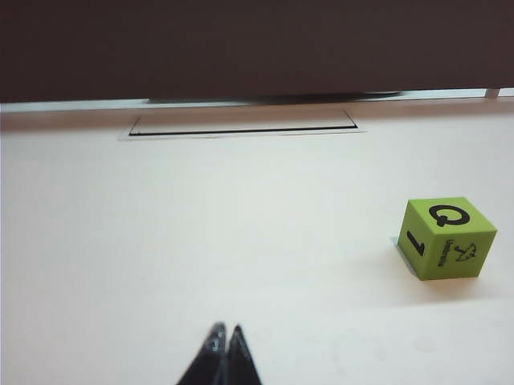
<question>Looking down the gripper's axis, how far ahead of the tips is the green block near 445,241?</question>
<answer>0.174m</answer>
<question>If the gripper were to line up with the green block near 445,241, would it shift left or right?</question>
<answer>right</answer>
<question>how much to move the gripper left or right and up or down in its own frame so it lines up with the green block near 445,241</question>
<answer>right: 0.152m and down: 0.095m</answer>
